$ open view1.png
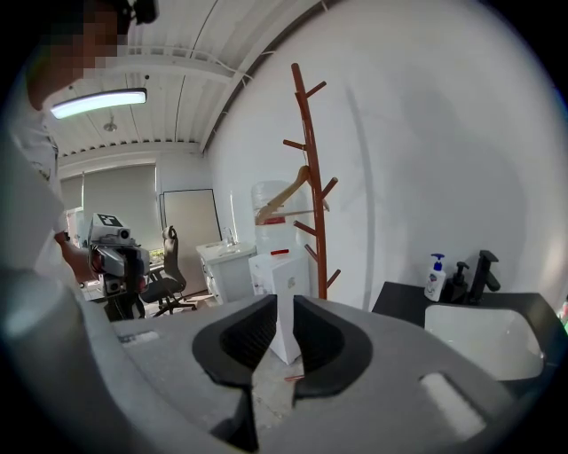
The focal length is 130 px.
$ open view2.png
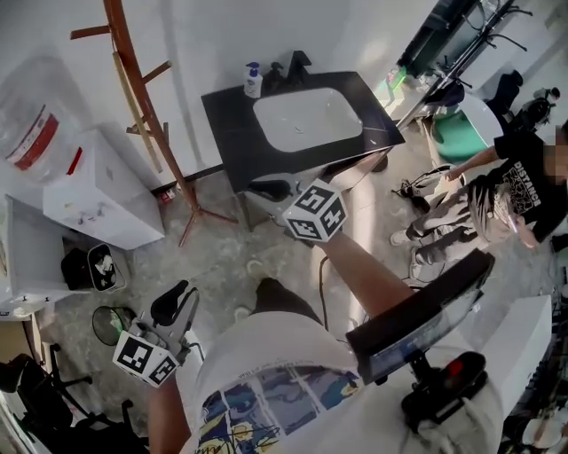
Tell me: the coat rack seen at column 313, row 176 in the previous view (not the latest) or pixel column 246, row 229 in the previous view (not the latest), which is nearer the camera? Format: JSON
{"answer": "coat rack seen at column 313, row 176 in the previous view (not the latest)"}
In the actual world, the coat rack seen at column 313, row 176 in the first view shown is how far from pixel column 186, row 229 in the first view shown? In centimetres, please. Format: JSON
{"answer_cm": 241.1}
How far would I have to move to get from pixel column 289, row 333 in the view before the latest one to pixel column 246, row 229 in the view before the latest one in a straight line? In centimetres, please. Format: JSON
{"answer_cm": 110.2}
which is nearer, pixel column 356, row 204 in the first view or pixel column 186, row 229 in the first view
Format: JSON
{"answer": "pixel column 356, row 204 in the first view"}
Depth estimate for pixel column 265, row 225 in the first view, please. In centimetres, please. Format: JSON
{"answer_cm": 75.8}
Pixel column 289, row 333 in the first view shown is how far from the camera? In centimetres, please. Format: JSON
{"answer_cm": 73.0}
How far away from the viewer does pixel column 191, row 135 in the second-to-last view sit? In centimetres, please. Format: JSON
{"answer_cm": 208.5}
